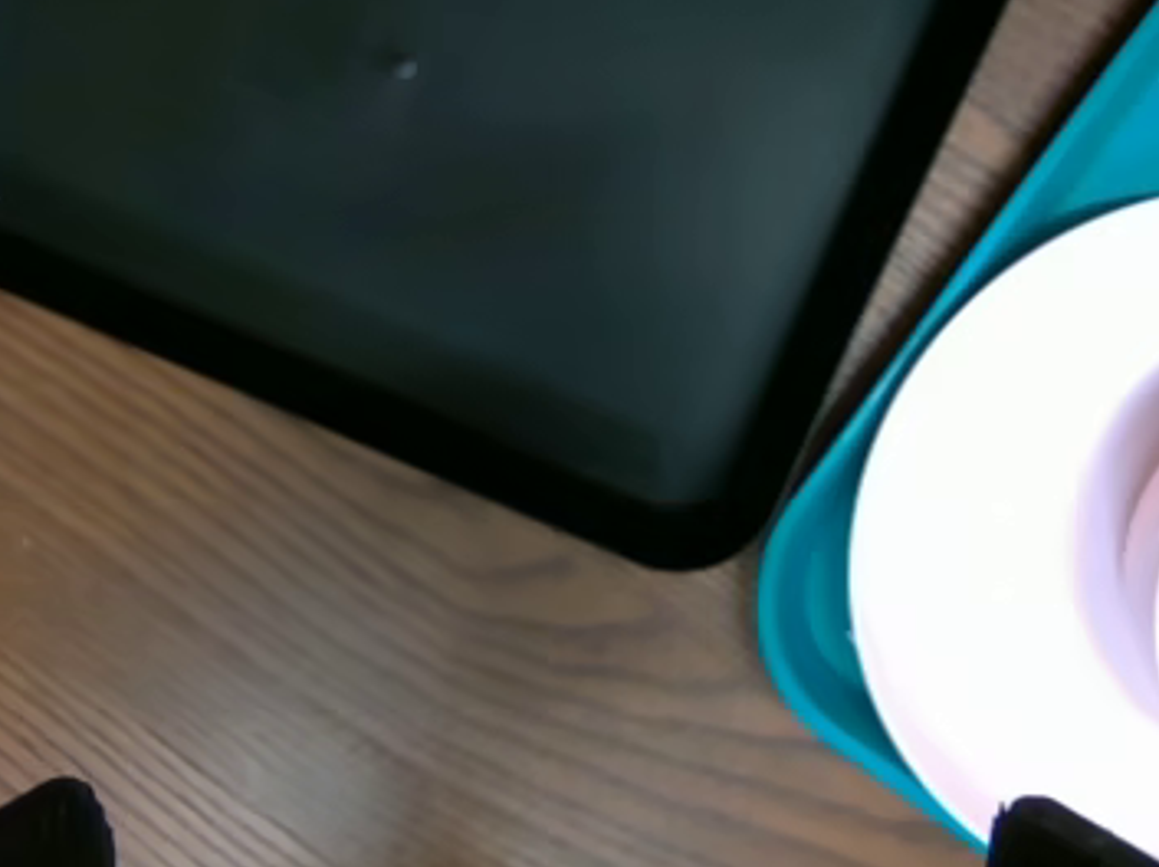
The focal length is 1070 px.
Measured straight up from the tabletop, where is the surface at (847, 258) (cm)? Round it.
0
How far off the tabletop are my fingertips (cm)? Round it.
20
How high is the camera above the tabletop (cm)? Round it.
29
